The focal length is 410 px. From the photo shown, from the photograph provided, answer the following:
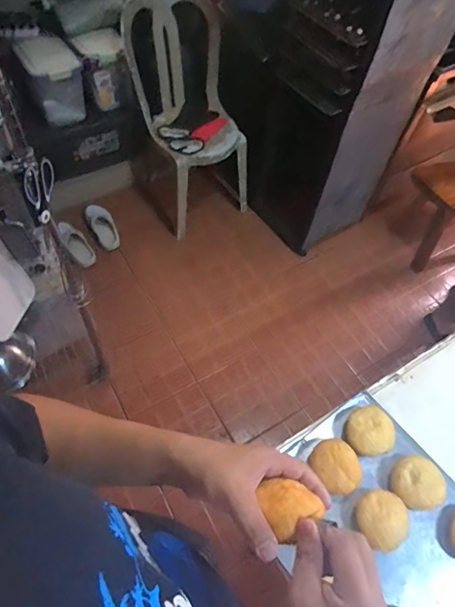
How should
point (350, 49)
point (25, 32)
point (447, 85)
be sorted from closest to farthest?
1. point (350, 49)
2. point (447, 85)
3. point (25, 32)

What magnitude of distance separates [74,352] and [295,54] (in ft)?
4.359

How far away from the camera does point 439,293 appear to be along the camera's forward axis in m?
1.966

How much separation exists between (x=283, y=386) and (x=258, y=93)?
1.188m

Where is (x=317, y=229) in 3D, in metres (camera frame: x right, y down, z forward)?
(0.418, -0.345, 1.887)

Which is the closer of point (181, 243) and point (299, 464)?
point (299, 464)

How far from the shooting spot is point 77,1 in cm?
163.6

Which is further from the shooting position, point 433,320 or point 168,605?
point 433,320

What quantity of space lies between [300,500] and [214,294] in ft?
4.809

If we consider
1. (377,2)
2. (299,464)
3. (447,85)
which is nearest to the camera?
(299,464)

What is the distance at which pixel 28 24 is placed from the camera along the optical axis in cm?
162.2

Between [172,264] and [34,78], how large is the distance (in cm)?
89.4

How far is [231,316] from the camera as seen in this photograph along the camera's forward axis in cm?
180.3

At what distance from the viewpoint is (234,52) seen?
61.44 inches

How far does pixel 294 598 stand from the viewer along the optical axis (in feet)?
1.122

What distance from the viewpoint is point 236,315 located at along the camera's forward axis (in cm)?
181.1

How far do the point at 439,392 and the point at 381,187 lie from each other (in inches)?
52.23

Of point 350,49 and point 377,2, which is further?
point 350,49

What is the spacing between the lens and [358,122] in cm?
140.1

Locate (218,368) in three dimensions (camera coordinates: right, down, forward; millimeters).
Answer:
(-37, 272, 1694)

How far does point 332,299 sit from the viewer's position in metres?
1.861

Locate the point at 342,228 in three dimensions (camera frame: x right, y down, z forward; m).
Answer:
(0.566, -0.369, 2.003)

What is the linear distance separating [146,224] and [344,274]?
3.289 ft
